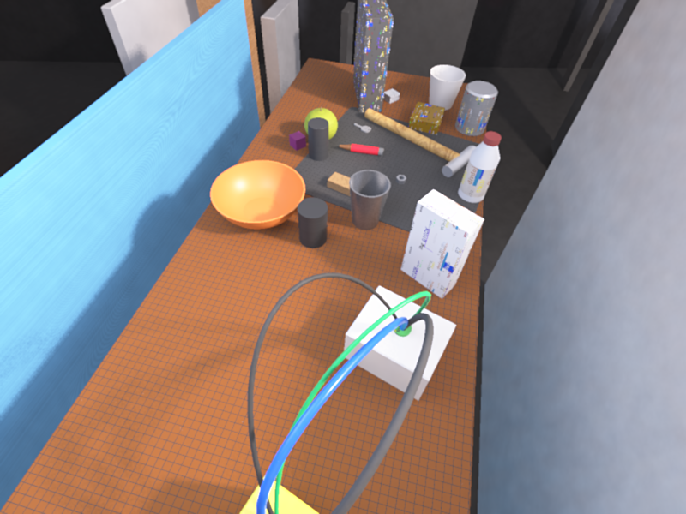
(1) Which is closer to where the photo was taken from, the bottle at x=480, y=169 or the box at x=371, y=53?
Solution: The bottle
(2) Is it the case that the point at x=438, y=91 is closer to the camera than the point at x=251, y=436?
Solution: No
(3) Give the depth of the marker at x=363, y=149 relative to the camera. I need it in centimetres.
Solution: Roughly 93.4 centimetres
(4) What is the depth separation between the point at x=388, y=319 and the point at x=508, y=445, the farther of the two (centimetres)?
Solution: Roughly 56.9 centimetres
